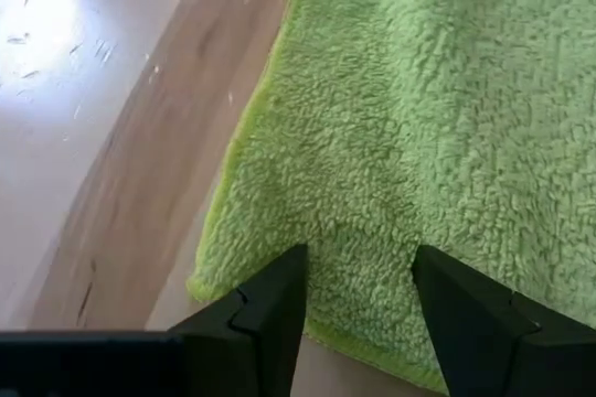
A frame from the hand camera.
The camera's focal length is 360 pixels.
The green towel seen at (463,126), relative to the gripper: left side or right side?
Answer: right
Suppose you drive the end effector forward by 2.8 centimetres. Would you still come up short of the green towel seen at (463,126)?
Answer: no
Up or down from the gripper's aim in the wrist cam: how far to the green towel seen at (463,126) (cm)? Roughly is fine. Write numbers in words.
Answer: up by four centimetres
